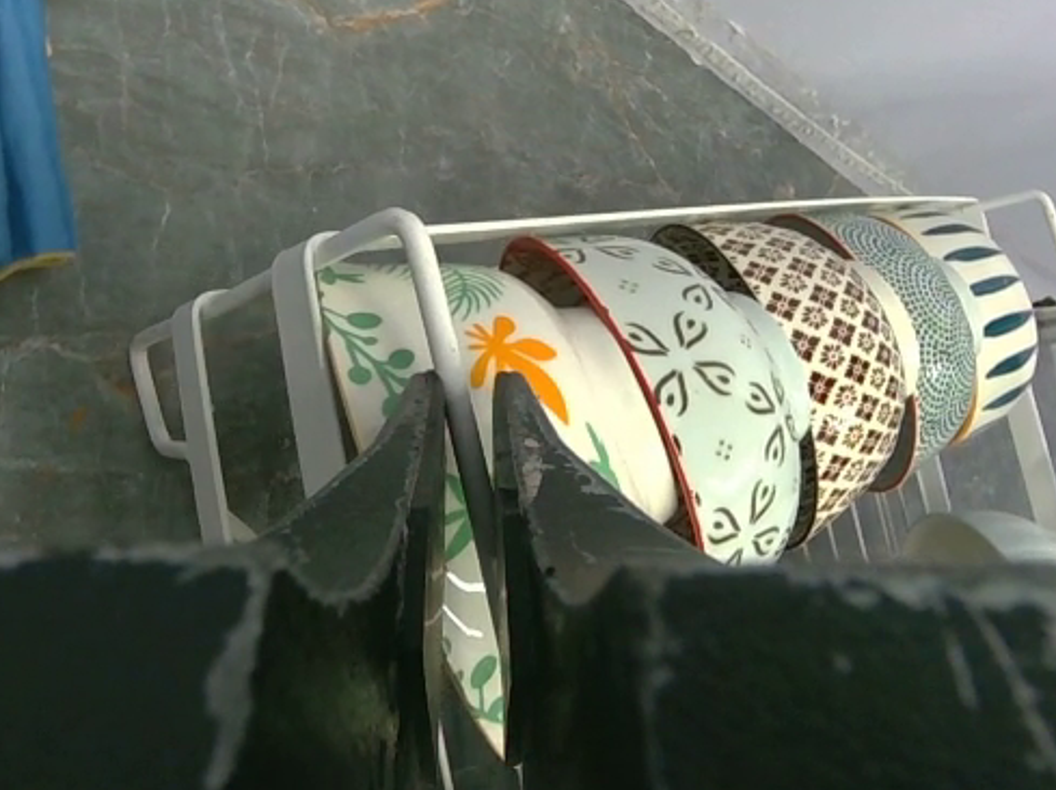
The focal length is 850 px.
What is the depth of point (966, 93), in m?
0.504
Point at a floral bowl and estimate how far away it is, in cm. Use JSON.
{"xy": [733, 432], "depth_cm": 18.8}
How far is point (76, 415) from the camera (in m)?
0.230
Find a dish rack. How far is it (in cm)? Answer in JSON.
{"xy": [875, 521], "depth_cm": 50.3}
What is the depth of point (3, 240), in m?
0.193
